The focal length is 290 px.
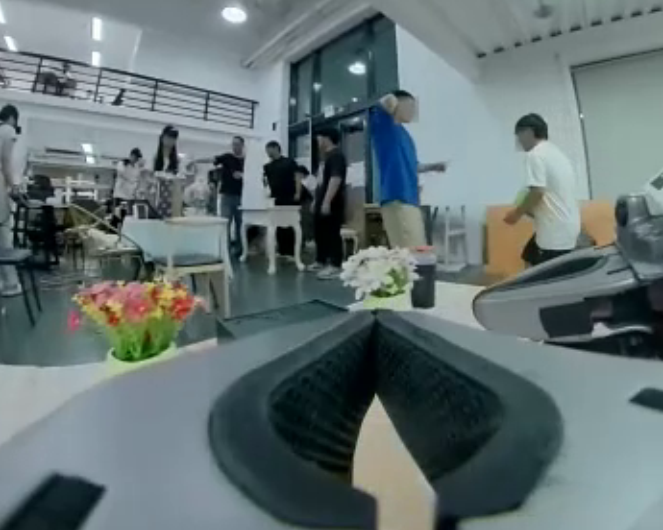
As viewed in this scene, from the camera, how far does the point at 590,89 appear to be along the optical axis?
2037mm

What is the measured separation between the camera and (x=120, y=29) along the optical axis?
4089 mm

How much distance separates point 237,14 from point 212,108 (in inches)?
88.61

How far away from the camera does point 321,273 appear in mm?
3244

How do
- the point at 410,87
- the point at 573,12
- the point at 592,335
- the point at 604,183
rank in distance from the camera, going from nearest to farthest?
1. the point at 592,335
2. the point at 573,12
3. the point at 604,183
4. the point at 410,87

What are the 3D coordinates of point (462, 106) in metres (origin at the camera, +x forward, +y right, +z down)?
(3.059, 1.673, -1.945)

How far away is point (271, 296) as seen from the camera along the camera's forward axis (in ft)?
8.390

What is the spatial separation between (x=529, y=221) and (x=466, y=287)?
2.477 meters

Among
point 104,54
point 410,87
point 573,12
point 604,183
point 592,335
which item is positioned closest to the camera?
point 592,335

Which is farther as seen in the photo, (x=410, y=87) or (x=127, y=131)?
(x=127, y=131)

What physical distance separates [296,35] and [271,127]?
2.227 metres

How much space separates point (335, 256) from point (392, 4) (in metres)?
2.638

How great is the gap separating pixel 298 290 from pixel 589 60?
3880 millimetres

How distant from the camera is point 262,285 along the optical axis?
289.4 centimetres

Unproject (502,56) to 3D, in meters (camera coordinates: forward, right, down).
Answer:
(2.484, 2.072, -2.386)

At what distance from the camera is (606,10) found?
1.309 meters

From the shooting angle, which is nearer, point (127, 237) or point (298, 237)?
point (127, 237)

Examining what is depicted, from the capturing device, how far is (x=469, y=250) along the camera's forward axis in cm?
333.0

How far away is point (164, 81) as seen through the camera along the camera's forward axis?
16.521 feet

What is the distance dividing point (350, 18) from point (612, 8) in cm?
437.0

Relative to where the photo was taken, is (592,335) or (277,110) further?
(277,110)

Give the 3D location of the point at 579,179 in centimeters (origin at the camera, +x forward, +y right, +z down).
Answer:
(235.5, 262.4, -72.2)

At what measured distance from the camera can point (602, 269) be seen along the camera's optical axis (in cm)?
14.0
